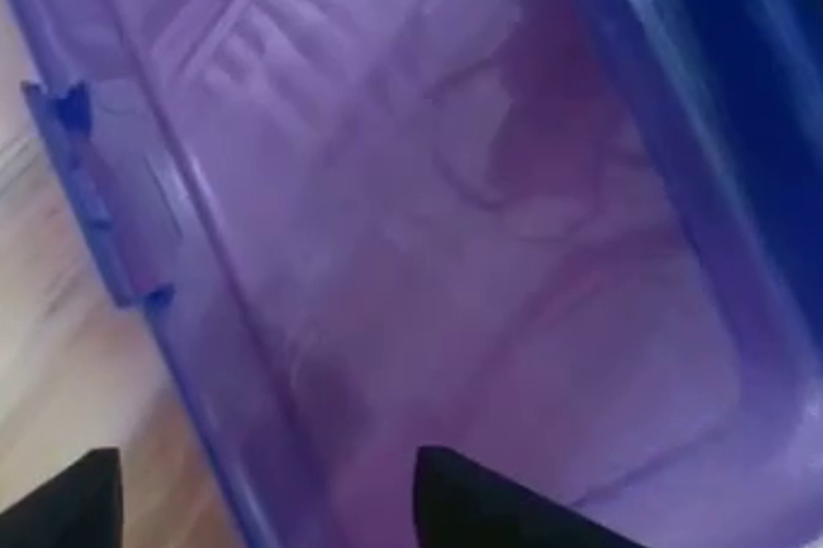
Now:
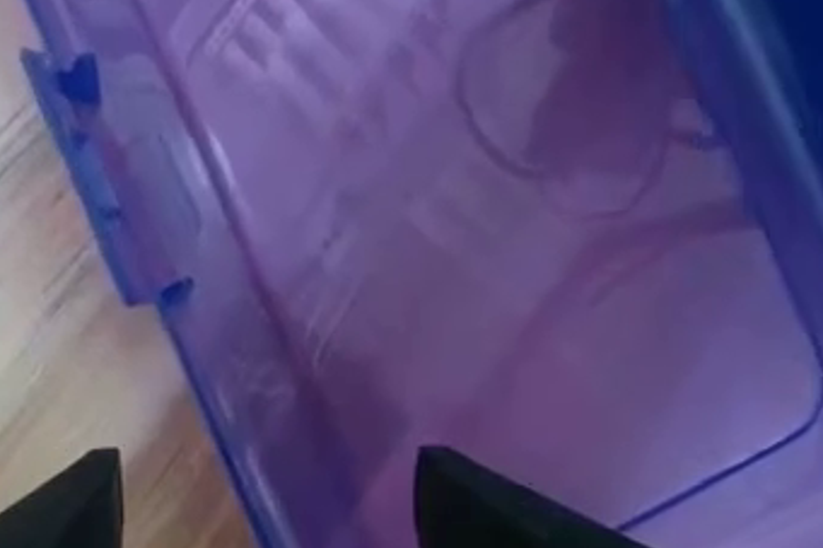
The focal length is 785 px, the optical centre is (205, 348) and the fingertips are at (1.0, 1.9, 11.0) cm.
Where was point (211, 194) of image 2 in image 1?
[191, 210]
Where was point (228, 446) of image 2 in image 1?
[211, 440]
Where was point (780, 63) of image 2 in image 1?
[705, 98]
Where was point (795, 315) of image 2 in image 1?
[722, 325]
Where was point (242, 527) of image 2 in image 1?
[222, 514]
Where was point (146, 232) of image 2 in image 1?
[133, 244]
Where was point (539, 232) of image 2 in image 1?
[500, 252]
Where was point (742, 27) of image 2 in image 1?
[671, 62]
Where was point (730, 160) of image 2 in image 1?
[663, 187]
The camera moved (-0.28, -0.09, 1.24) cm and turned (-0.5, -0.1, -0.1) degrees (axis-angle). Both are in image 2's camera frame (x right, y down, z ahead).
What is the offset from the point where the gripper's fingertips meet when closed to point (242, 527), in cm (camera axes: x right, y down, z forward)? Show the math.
In image 1: (222, 514)
Lens distortion: small
Corrected for the turn = (222, 514) rotated by (0.5, 0.1, 0.1) degrees = (223, 507)
Shift in y = 507 − 527 = -20 px
Pixels from centre = 507 − 348 = 159 px
Depth = (focal length × move down − pixels from centre × move ahead) / shift = (785 × (-0.09) − 159 × 1.24) / (-20) = (-70.65 − 197.16) / (-20) = -267.81 / (-20) = 13.4 cm
Right of the camera = (x − centre x) × depth / focal length = (242 − 205) × 13.4 / 785 = 0.6 cm
Down from the camera = (y − centre y) × depth / focal length = (527 − 348) × 13.4 / 785 = 3.1 cm
From the fingertips = (right, down, depth) − fingertips = (0.6, 3.1, 13.4) − (1.0, 1.9, 11.0) = (-0.4, 1.2, 2.4) cm
Between the fingers? no
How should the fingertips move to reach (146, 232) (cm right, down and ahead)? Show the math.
In image 1: (133, 244)
Lens distortion: small, but the shift is too small to rely on once the turn is undone
Depth ≈ 13.2 cm
Right of the camera = (x − centre x) × depth / focal length = (146 − 205) × 13.2 / 785 = -1.0 cm
Down from the camera = (y − centre y) × depth / focal length = (232 − 348) × 13.2 / 785 = -2.0 cm
From the fingertips = (right, down, depth) − fingertips = (-1.0, -2.0, 13.2) − (1.0, 1.9, 11.0) = (-2.0, -3.9, 2.2) cm
Between the fingers? no
